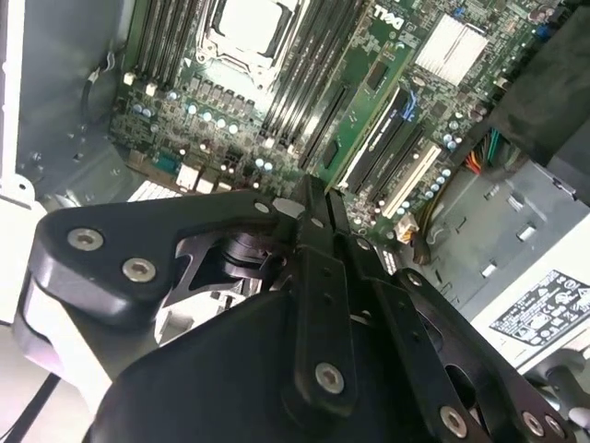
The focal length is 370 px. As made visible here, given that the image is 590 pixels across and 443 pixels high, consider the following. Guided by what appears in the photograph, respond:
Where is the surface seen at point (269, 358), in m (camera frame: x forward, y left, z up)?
(0.072, 0.005, -0.028)

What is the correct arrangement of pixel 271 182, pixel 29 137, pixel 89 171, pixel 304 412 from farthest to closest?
pixel 271 182 → pixel 89 171 → pixel 29 137 → pixel 304 412

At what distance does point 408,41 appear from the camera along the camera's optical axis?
30.3cm

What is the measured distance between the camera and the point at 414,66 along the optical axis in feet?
1.024

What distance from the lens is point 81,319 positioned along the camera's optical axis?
69 mm

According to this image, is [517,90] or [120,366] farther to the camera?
[517,90]

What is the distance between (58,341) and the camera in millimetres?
73

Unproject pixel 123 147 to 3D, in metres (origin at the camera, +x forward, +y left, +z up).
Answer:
(0.361, 0.169, 0.071)

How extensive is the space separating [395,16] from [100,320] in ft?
1.028

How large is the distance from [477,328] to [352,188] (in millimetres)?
168

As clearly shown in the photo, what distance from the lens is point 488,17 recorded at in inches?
11.43

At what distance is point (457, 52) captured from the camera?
0.295 m

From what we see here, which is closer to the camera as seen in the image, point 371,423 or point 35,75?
point 371,423

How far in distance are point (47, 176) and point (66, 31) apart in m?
0.096

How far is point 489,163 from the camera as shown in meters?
0.305

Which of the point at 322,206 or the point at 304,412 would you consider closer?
the point at 304,412

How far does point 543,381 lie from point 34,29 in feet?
2.347

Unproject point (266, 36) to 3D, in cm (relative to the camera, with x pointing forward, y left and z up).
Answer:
(30.0, 2.2, 15.0)

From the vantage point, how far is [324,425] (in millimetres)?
61

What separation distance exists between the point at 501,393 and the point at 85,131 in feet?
1.094

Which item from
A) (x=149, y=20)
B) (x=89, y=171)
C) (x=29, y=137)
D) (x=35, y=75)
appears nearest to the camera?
(x=35, y=75)

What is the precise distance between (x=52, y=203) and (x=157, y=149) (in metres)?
0.141

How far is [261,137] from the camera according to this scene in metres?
0.345
